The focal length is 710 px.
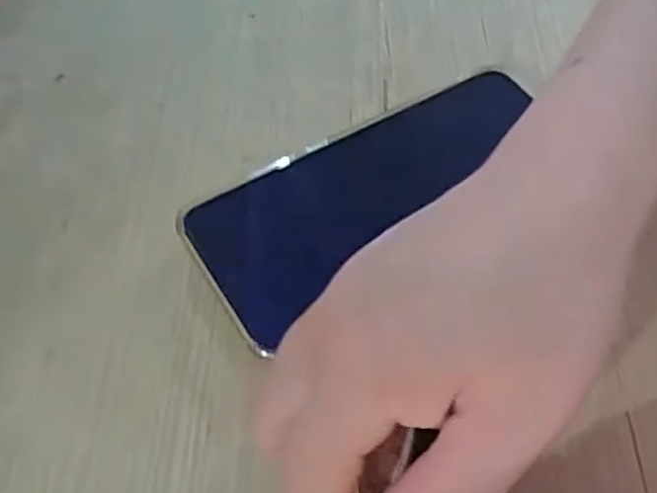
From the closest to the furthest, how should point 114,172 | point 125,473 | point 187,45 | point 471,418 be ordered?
point 471,418 < point 125,473 < point 114,172 < point 187,45

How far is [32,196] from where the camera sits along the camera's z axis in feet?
1.03

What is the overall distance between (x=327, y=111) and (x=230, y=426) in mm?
154

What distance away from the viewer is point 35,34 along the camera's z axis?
363 millimetres

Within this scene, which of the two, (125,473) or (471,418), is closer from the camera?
(471,418)

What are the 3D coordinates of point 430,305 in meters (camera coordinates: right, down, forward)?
(0.026, 0.015, 0.181)

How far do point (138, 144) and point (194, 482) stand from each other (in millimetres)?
153

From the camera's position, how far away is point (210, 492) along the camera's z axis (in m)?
0.23

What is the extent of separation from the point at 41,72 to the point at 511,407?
0.926 ft

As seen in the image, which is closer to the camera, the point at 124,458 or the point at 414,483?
the point at 414,483

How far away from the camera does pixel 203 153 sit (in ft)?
1.05

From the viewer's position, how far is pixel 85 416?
0.26m

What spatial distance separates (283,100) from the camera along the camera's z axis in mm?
333

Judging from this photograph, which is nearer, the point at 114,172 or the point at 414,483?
the point at 414,483

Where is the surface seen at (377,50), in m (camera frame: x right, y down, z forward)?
(0.025, -0.096, 0.346)

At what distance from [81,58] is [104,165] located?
66 mm

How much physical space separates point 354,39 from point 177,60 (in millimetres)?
85

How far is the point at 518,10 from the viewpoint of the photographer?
0.35m

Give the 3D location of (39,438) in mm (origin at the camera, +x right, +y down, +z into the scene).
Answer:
(-95, 64, 254)

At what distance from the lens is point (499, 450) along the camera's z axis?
0.551ft

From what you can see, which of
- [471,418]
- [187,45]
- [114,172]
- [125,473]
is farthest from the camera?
[187,45]

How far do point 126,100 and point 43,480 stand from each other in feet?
0.56

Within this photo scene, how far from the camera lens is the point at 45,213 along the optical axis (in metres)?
0.31
